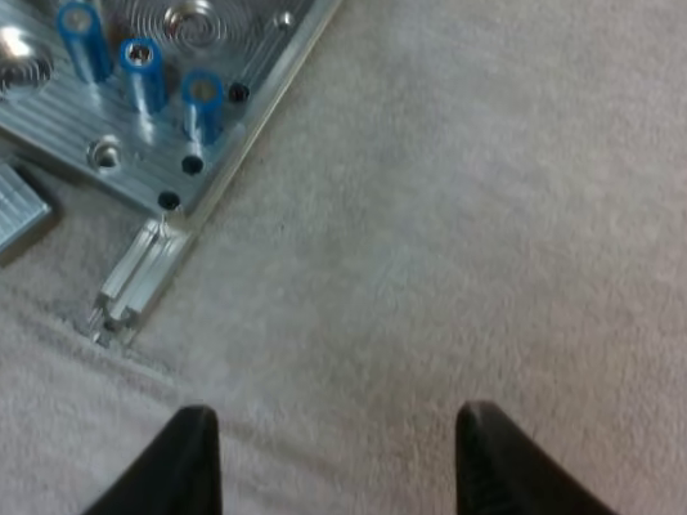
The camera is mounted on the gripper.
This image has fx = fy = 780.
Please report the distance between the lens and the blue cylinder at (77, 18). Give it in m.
0.350 meters
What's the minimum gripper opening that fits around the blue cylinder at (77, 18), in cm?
1.7 centimeters
